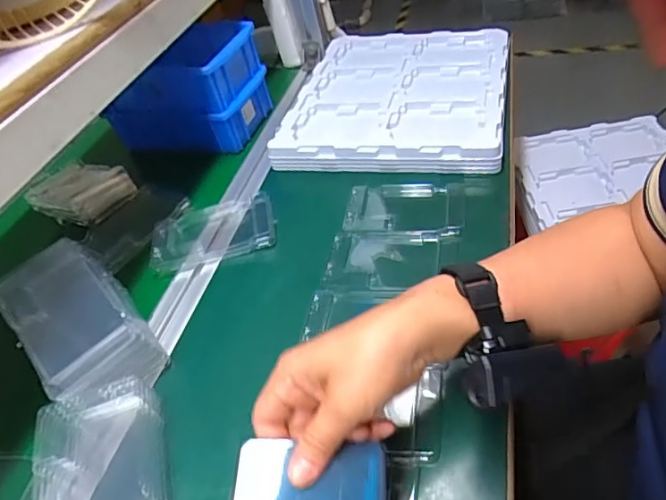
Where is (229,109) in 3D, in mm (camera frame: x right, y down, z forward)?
(-126, -176, 655)

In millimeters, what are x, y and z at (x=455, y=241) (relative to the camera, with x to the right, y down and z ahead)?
(125, -8, 500)

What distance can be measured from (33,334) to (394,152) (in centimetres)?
38.9

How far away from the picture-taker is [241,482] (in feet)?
1.016

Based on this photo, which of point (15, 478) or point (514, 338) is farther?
point (15, 478)

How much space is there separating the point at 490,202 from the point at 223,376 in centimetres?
32.0

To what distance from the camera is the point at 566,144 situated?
87.0cm

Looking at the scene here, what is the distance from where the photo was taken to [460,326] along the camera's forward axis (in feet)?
1.011

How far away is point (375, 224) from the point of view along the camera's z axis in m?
0.532

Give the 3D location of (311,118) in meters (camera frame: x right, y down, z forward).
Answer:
(-0.025, -0.173, 0.674)

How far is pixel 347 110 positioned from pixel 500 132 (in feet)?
0.693

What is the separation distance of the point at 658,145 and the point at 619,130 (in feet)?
0.252

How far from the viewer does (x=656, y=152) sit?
78.6 cm

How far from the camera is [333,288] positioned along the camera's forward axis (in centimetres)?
48.0

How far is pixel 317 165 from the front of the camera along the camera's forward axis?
629mm

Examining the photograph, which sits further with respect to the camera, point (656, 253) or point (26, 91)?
point (26, 91)

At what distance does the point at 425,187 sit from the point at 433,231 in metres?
0.070

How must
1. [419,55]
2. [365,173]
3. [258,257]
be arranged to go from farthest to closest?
[419,55], [365,173], [258,257]

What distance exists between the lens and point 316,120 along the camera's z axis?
669mm

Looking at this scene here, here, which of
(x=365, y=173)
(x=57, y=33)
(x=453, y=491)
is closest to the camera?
(x=453, y=491)

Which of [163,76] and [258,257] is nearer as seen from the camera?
[258,257]

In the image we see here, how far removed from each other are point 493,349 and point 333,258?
0.236m

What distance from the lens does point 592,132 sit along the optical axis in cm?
86.9
